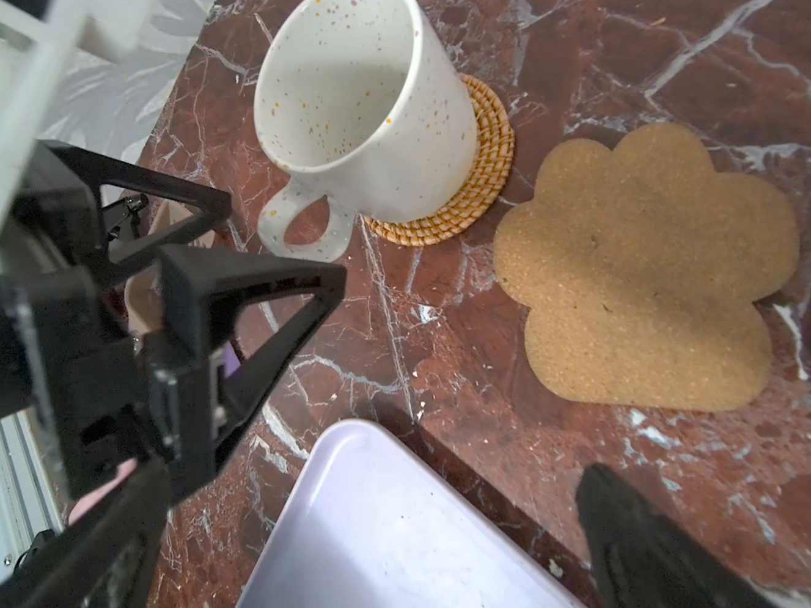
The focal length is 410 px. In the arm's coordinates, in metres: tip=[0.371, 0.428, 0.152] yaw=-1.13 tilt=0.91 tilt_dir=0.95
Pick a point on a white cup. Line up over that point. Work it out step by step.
White cup: pixel (363, 103)
Going straight down, the gripper lands at: (509, 424)
Error right in the picture ≈ -0.056 m
Error up in the picture ≈ 0.168 m
Picture right, in the arm's axes = (cos(yaw), sin(yaw)) = (cos(-1.13), sin(-1.13)) = (0.427, -0.904)
Picture up, in the arm's axes = (-sin(yaw), cos(yaw)) = (0.904, 0.427)
Move = error right × picture right + error up × picture up = -0.056 × (0.427, -0.904) + 0.168 × (0.904, 0.427) = (0.128, 0.122) m
Goal = tip + move = (0.371, 0.428) + (0.128, 0.122) = (0.499, 0.550) m
Distance to move = √(0.128² + 0.122²) = 0.177 m
Lined up before the move (within 0.02 m)? 0.177 ≥ 0.02, so no
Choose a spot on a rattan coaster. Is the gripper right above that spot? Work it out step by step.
Rattan coaster: pixel (428, 231)
Going straight down, the gripper lands at: (509, 424)
Error right in the picture ≈ -0.034 m
Error up in the picture ≈ 0.099 m
Picture right, in the arm's axes = (cos(yaw), sin(yaw)) = (cos(-1.13), sin(-1.13)) = (0.427, -0.904)
Picture up, in the arm's axes = (-sin(yaw), cos(yaw)) = (0.904, 0.427)
Move = error right × picture right + error up × picture up = -0.034 × (0.427, -0.904) + 0.099 × (0.904, 0.427) = (0.075, 0.073) m
Goal = tip + move = (0.371, 0.428) + (0.075, 0.073) = (0.446, 0.501) m
Distance to move = √(0.075² + 0.073²) = 0.105 m
Lined up (within 0.02 m)? 0.105 ≥ 0.02, so no
